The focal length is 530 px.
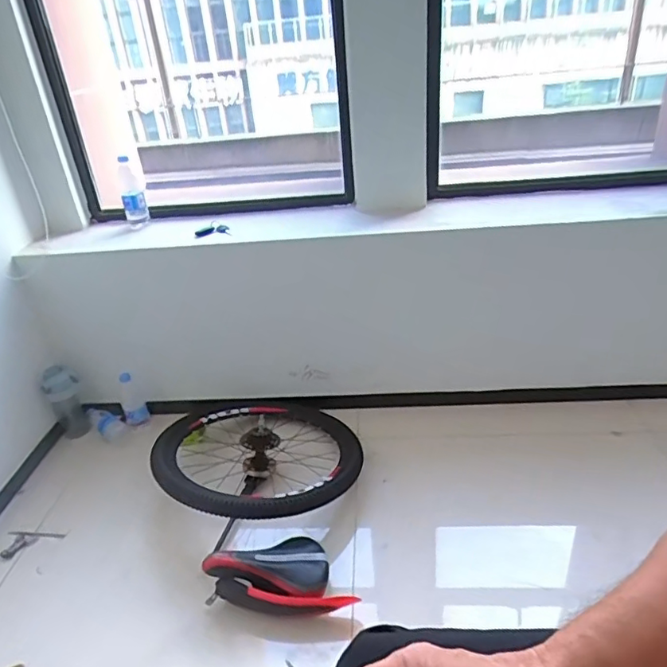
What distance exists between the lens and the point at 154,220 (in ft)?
4.889

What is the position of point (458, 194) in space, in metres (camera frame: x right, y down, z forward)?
(0.341, -0.380, 1.457)

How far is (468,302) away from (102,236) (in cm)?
104.0

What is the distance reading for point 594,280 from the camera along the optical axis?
141.1 centimetres

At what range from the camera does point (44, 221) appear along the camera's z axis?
1.426 metres

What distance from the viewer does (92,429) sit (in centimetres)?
152.9

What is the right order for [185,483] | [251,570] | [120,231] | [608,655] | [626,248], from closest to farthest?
[608,655]
[251,570]
[185,483]
[626,248]
[120,231]

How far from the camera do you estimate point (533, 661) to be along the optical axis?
12.28 inches

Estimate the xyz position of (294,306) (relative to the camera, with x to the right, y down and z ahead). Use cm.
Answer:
(-10.9, -7.7, 149.8)

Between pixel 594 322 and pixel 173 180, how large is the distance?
5.396 ft

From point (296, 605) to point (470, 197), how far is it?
1.086m

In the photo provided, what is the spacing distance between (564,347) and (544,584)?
4.996 feet

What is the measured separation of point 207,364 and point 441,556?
5.404ft

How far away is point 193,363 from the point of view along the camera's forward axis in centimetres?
156.7

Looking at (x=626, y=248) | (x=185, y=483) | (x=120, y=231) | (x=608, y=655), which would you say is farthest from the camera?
(x=120, y=231)

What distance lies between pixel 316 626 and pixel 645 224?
3.793 ft

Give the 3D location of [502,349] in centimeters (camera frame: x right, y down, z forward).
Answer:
(49.4, 4.8, 155.6)

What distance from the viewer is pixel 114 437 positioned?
1.524 meters

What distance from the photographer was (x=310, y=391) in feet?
5.337

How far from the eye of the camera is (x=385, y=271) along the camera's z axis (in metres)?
1.432

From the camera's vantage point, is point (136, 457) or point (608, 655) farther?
point (136, 457)

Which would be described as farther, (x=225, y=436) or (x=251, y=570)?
(x=225, y=436)

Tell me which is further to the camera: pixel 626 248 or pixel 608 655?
pixel 626 248
